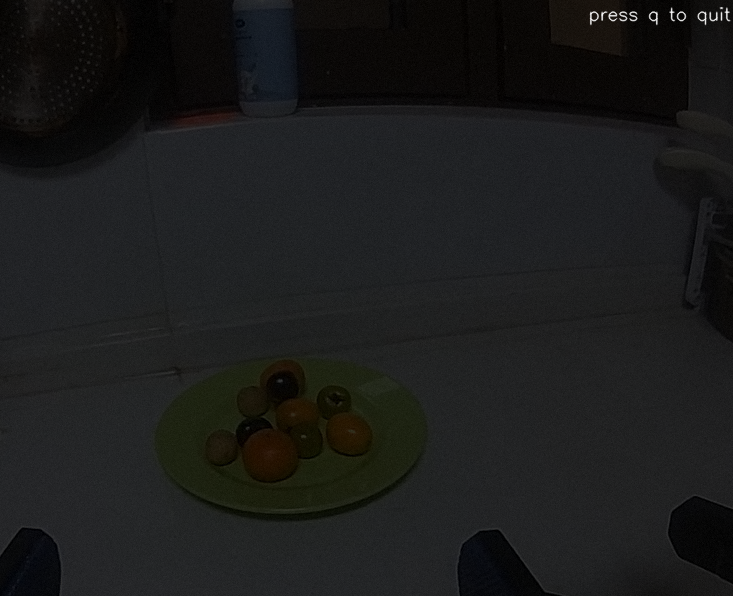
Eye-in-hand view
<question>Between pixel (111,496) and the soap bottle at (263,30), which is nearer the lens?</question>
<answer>Pixel (111,496), I think.</answer>
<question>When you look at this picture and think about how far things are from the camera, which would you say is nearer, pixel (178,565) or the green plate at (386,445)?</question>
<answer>Closer: pixel (178,565)</answer>
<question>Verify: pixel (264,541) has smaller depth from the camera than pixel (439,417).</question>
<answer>Yes</answer>
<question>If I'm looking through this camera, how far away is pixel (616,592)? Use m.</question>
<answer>Close to 0.309 meters.</answer>
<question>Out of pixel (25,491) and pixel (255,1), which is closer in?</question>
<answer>Pixel (25,491) is the nearer one.</answer>
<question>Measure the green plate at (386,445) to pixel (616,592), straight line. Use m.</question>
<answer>Around 0.210 meters, point to point.</answer>
